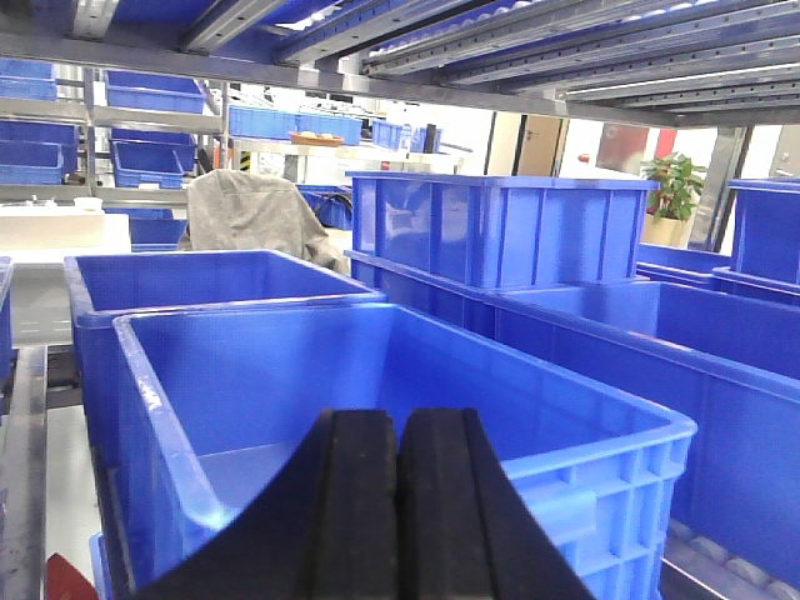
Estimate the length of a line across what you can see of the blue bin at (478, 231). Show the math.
Actual span ≈ 47.2 cm
Endpoints: (353, 227), (639, 237)
Apparent span = √((639 - 353)² + (237 - 227)²) = 286 px
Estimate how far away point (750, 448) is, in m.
0.518
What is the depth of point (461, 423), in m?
0.109
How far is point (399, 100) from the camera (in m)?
1.175
